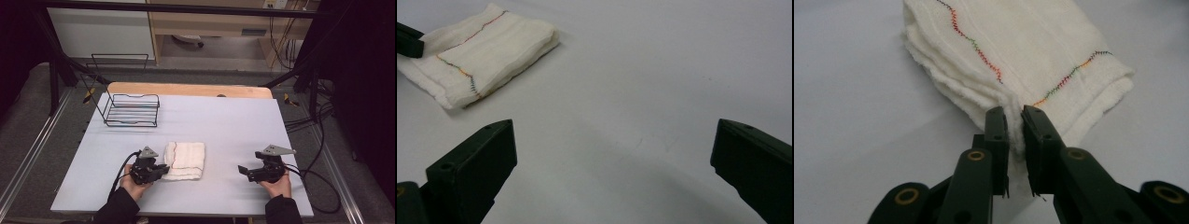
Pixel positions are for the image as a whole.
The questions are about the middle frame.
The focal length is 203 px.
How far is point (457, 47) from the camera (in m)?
0.238
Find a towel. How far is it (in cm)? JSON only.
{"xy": [481, 51], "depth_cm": 22.5}
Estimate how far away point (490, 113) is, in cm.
18.9
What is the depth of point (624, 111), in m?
0.164
